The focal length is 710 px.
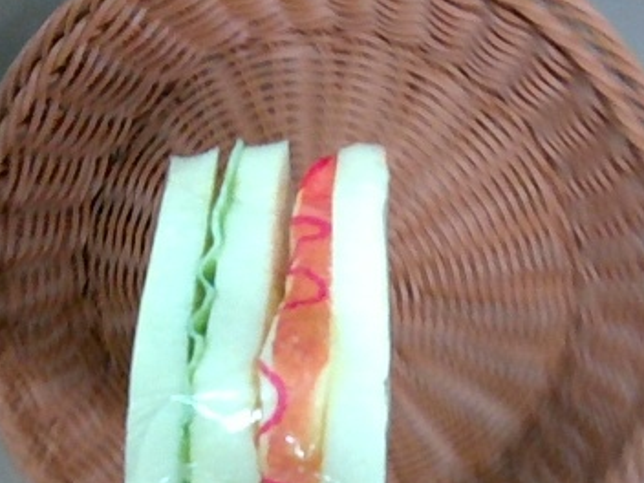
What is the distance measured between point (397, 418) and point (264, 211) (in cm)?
20.1

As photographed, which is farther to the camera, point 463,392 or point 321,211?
point 463,392

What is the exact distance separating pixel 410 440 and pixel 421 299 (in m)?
0.07

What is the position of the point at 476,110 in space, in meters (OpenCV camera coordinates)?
(0.064, -0.054, 0.299)

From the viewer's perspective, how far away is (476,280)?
0.31 m

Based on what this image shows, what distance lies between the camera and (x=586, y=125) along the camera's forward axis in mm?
274

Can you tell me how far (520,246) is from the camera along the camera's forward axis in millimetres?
304

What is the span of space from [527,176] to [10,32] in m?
0.23

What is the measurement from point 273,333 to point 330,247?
0.02 metres

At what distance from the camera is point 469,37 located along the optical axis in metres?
0.28

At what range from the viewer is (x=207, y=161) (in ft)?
0.51

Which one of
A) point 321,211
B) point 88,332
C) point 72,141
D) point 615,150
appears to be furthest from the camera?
point 88,332

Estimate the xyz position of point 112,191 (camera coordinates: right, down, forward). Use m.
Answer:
(-0.091, -0.021, 0.316)

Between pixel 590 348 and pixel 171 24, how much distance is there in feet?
0.71

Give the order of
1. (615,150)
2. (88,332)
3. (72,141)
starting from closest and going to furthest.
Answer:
(615,150) < (72,141) < (88,332)

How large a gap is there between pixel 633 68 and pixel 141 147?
7.81 inches

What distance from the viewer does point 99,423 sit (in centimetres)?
31.6

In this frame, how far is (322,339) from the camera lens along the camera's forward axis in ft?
0.42

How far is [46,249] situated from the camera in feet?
1.01

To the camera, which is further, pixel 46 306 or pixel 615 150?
pixel 46 306

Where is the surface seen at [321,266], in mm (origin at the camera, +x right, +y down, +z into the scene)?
(0, 5, 138)

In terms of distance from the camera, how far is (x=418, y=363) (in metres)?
0.32

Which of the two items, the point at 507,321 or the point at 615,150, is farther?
the point at 507,321
